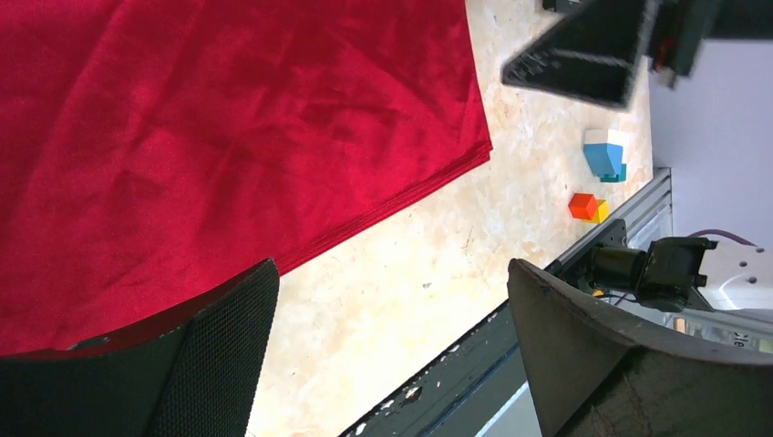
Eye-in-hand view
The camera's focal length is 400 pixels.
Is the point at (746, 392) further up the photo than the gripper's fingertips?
Nope.

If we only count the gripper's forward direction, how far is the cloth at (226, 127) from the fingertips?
That'd be 129 mm.

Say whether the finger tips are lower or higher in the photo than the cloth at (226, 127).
The finger tips are lower in the photo.

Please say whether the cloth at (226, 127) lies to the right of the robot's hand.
Nope.

